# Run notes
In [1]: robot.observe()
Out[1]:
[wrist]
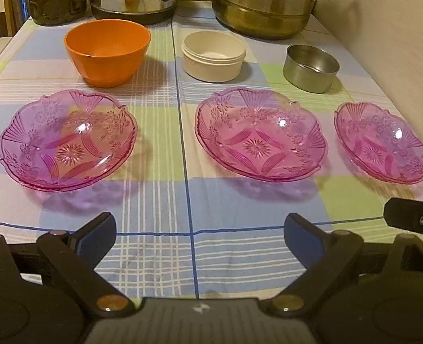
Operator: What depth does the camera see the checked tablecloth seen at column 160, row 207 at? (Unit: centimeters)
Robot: Its depth is about 34.9 cm.
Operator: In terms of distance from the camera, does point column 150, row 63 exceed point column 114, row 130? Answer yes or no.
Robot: Yes
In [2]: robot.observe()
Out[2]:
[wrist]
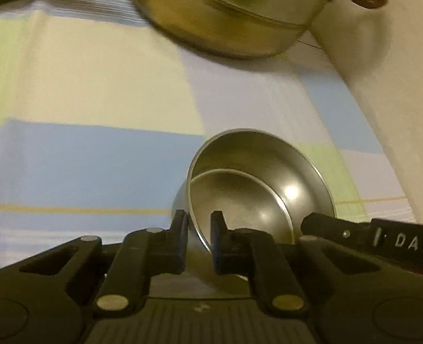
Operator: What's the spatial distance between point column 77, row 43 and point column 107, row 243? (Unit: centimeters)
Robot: roughly 19.8 cm
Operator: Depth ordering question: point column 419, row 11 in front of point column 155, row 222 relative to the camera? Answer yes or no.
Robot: No
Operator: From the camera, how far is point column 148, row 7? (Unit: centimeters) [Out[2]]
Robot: Roughly 29.4 cm.
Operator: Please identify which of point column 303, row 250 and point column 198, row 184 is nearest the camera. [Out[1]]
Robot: Point column 303, row 250, it seems.
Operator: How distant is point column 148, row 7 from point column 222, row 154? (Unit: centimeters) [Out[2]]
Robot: About 20.3 cm, straight-line.
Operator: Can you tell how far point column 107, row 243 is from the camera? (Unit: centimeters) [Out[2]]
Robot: 18.2 cm or so.
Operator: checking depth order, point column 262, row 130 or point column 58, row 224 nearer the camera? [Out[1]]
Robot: Point column 58, row 224, it seems.
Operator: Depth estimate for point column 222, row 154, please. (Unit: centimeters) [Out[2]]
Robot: Estimated at 21.1 cm.
